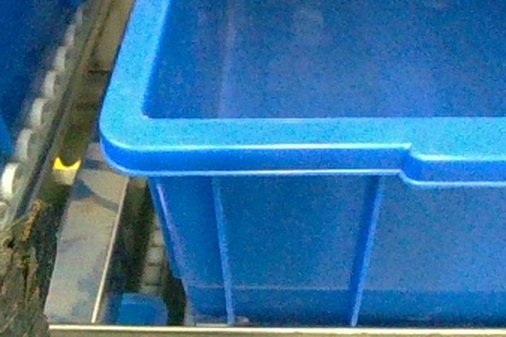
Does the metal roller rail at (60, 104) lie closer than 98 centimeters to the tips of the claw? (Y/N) Y
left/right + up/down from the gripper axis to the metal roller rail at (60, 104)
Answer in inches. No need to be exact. 7 inches to the left, then 7 inches down
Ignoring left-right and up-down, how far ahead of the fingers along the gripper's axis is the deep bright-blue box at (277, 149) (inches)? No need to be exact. 4 inches
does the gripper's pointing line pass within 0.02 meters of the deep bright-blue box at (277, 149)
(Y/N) N
